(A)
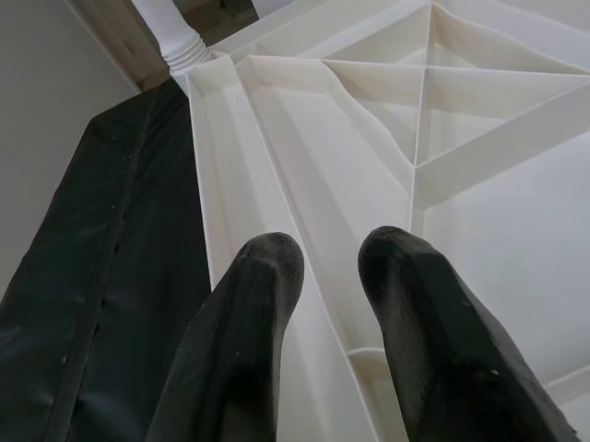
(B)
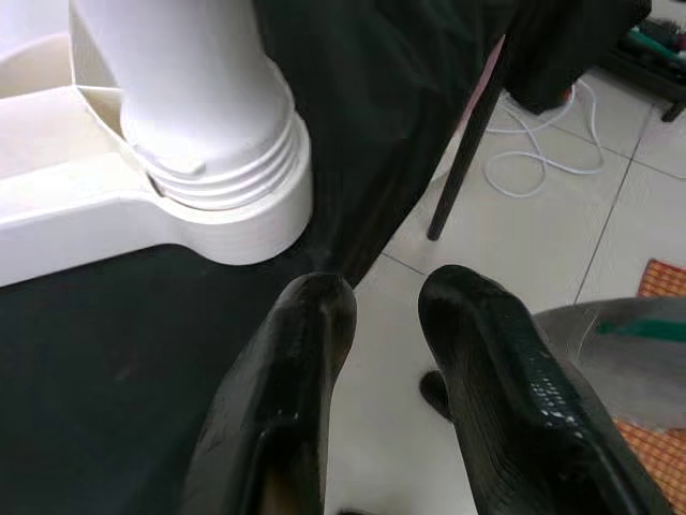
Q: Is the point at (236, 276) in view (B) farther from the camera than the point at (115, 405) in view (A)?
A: nope
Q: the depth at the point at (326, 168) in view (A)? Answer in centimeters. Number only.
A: 20.7
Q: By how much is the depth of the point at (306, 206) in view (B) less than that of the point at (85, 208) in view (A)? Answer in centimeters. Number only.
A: 20.2
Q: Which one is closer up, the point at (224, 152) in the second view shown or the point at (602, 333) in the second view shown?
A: point at (224, 152) in the second view shown
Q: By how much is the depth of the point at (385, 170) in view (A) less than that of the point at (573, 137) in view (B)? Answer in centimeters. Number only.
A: 86.6
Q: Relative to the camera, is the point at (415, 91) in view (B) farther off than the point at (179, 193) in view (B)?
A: yep
